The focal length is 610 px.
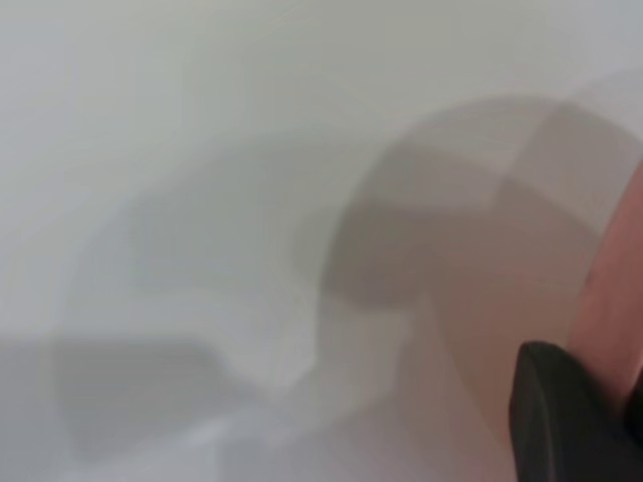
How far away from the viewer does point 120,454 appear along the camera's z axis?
0.470 ft

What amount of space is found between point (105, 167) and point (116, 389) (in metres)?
0.06

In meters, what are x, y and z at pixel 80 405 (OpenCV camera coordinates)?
(-0.057, 0.036, 0.142)

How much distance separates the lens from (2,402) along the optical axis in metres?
0.13

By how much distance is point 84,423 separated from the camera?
0.14 metres

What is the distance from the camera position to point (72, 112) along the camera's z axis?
0.15 metres

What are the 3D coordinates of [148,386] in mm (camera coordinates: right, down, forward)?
(-43, 33, 149)

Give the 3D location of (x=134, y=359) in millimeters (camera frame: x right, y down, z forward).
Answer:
(-47, 27, 149)

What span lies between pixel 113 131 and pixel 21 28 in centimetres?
3.2

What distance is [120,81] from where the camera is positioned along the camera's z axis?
161 millimetres

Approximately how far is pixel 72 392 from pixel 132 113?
0.07 m

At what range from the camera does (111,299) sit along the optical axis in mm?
150

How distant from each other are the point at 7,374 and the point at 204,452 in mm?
48

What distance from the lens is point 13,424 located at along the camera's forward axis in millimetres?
136

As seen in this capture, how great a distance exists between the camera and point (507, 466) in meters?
0.18

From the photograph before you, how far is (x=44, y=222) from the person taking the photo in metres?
0.15

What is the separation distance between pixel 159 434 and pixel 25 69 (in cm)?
9.4

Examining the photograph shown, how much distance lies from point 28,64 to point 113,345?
7.1 cm
